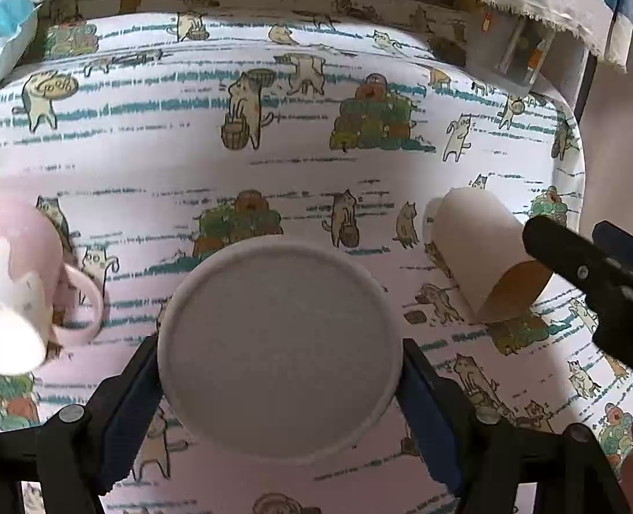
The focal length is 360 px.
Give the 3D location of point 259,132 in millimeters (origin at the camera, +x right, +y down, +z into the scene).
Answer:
(-37, -82, 223)

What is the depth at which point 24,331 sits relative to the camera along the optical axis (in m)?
0.14

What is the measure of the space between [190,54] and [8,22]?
13.9cm

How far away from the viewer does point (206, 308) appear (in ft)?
0.33

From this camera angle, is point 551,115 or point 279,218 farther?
point 551,115

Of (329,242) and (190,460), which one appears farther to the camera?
(329,242)

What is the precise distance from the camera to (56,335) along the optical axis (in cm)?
16.9

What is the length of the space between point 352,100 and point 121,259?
0.685 feet

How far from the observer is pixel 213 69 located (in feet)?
0.61

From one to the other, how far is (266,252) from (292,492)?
0.432 ft

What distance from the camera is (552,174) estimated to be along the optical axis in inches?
15.05

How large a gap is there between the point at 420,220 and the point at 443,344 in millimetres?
134

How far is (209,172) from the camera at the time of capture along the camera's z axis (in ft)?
0.76

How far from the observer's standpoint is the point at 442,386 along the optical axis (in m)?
0.09

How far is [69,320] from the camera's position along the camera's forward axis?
7.82 inches

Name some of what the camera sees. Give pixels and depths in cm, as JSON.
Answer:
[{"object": "white mug", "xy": [278, 354], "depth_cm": 9.6}, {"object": "cat-print tablecloth", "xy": [220, 163], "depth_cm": 22.9}, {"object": "pink-and-cream mug", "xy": [0, 296], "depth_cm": 12.4}]

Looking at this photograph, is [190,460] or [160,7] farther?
[160,7]

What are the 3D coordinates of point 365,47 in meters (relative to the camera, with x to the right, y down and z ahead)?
(0.048, -0.184, 0.276)
